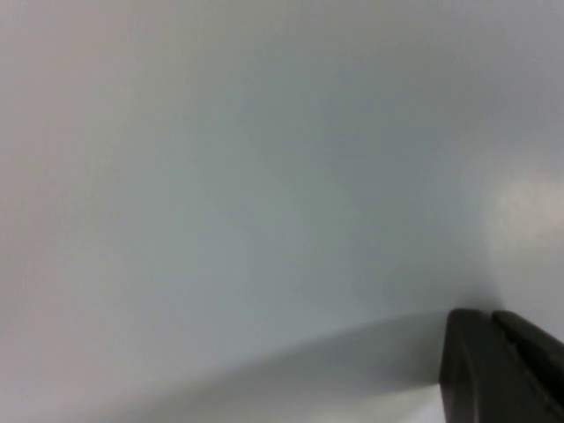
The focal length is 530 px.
The distance between the camera and the point at <136, 228> comes out to 11.4 cm.
The distance from the camera to the point at <467, 326> is 10.3 cm.
Seen from the camera, the point at <144, 58> lies at a depth of 11.2 cm.
Seen from the camera, the point at <165, 389> lies at a depth of 12.0 cm.
From the look of it, the point at <89, 100> is 10.9 cm from the camera.
Of the point at <106, 332> and the point at <518, 382>, the one in front from the camera's view is the point at <518, 382>.
